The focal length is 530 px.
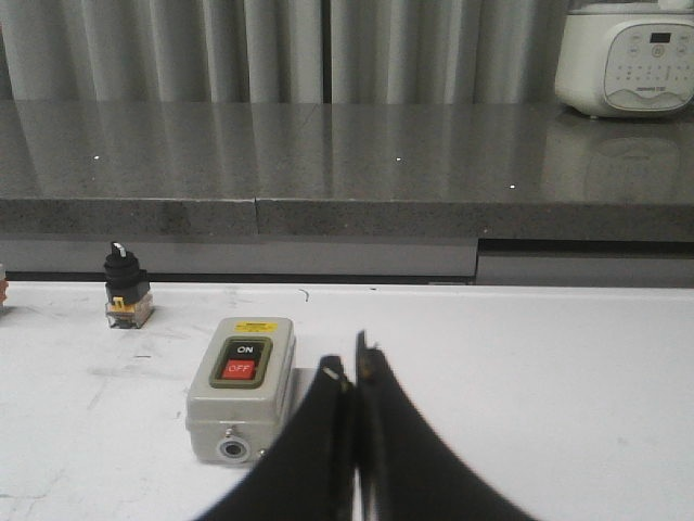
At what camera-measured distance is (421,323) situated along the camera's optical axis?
486mm

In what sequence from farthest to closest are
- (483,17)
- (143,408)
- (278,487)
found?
(483,17), (143,408), (278,487)

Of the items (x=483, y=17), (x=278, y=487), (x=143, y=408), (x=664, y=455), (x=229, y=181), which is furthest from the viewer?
(x=483, y=17)

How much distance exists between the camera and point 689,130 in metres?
0.81

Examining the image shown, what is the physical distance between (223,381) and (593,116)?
810 millimetres

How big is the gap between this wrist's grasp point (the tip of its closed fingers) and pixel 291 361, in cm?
27.0

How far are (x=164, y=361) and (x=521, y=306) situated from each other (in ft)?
1.07

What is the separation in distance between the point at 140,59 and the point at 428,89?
601mm

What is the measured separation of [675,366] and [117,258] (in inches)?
18.41

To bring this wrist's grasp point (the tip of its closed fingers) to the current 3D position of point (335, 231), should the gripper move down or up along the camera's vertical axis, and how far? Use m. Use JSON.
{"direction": "up", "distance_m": 0.048}

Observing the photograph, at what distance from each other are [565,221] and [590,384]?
0.17m

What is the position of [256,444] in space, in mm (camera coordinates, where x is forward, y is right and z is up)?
(328, -53, -120)

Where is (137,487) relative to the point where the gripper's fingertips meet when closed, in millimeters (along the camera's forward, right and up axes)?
(205, -126, -111)

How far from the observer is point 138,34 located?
1095 mm

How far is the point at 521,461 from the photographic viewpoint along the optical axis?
0.34 m

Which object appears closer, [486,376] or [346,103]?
[486,376]

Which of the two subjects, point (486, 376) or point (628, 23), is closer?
point (486, 376)

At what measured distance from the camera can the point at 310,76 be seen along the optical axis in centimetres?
108.3

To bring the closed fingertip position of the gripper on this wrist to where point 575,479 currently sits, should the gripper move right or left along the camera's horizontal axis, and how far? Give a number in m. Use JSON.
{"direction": "right", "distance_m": 0.136}

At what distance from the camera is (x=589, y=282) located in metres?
0.55

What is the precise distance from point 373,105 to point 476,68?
0.751ft

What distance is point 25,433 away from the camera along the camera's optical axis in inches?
14.28

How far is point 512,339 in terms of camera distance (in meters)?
0.46

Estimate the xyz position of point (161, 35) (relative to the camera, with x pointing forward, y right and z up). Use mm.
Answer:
(1055, -358, 416)

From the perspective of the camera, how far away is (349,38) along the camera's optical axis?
1.05m

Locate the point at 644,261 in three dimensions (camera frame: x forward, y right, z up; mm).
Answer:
(536, 299, -13)

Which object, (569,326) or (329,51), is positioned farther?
(329,51)
